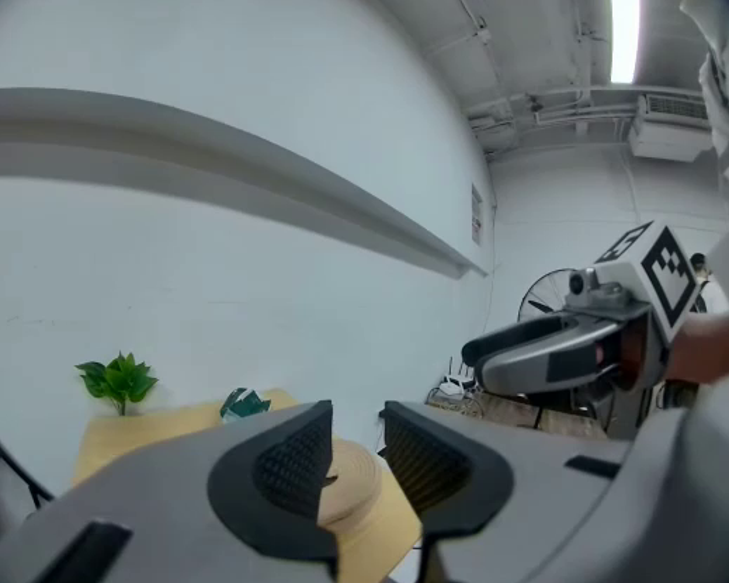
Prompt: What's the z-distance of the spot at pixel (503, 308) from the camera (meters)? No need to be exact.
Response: 2.27

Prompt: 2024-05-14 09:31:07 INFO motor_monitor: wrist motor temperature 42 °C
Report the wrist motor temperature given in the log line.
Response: The wrist motor temperature is 42 °C.

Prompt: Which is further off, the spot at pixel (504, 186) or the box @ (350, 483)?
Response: spot at pixel (504, 186)

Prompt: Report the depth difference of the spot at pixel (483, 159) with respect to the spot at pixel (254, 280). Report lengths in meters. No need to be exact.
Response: 1.75

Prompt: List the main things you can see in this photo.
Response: There is a green leafy plant, a round tan object, a crumpled dark green item, a yellowish tabletop, a second gripper with a black-and-white marker, a fan and a ceiling light.

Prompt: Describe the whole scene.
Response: A wide-angle view looks past a gripper's dark jaws toward a yellowish surface beside a plain white wall, with a leafy plant and a round tan object on or near it. On the right, another gripper carries a cube with black-and-white markers. Behind it are a fan, part of a person and a ceiling with pipes and a bright light.

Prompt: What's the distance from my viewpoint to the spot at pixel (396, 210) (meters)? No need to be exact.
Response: 0.91

